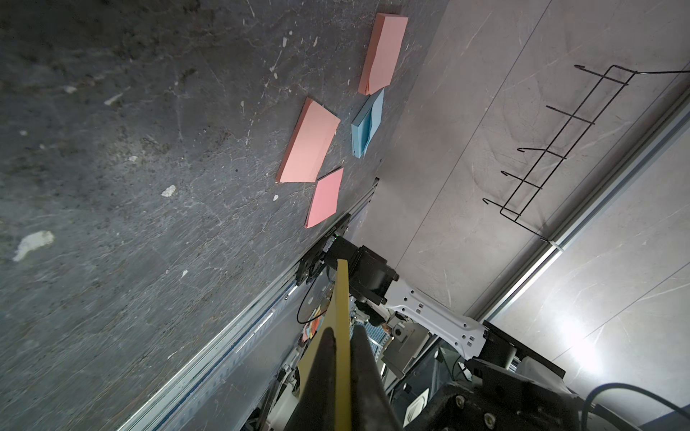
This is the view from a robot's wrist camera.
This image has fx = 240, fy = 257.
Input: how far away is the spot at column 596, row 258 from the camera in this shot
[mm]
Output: 570 millimetres
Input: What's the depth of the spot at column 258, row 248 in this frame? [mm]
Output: 257 millimetres
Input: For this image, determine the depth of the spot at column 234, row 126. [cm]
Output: 15 centimetres
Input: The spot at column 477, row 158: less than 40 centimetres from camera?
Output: nope
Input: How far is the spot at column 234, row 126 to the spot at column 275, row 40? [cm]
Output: 6 centimetres
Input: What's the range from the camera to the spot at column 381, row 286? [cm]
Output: 43 centimetres
